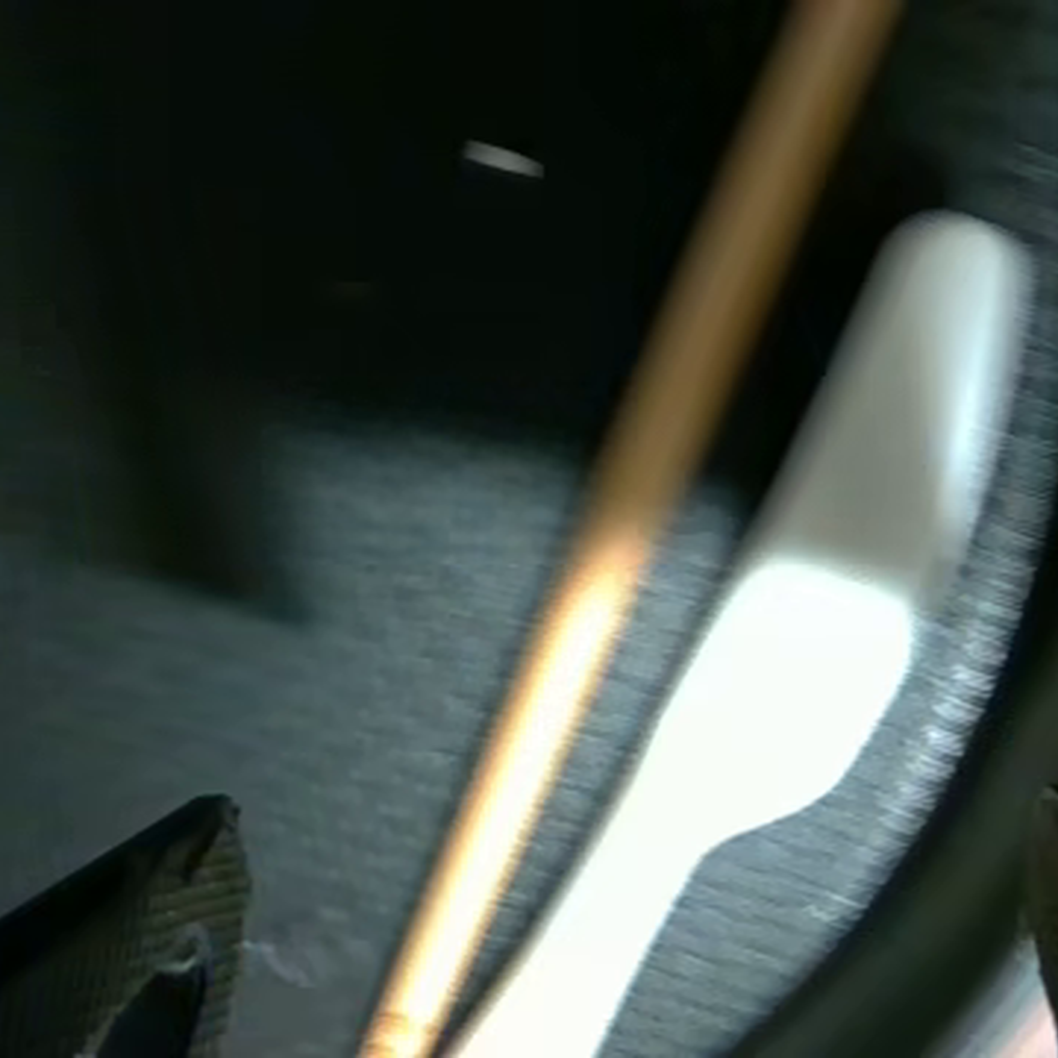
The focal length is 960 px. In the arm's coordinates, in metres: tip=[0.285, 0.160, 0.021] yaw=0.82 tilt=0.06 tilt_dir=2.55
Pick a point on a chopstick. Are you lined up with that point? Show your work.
Chopstick: pixel (809, 86)
Spot straight below the gripper: (631, 725)
Gap right in the picture: about 0.017 m
Gap up in the picture: about 0.073 m
Picture right, in the arm's axes = (cos(yaw), sin(yaw)) = (cos(0.82), sin(0.82)) = (0.682, 0.731)
Picture up, in the arm's axes = (-sin(yaw), cos(yaw)) = (-0.731, 0.682)
Move = gap right * picture right + gap up * picture up = 0.017 * (0.682, 0.731) + 0.073 * (-0.731, 0.682) = (-0.042, 0.062) m
Goal = tip + move = (0.285, 0.160) + (-0.042, 0.062) = (0.243, 0.222) m
Length of the move = sqrt((-0.042)^2 + 0.062^2) = 0.075 m
Lined up (within 0.02 m)? 0.075 >= 0.02, so no
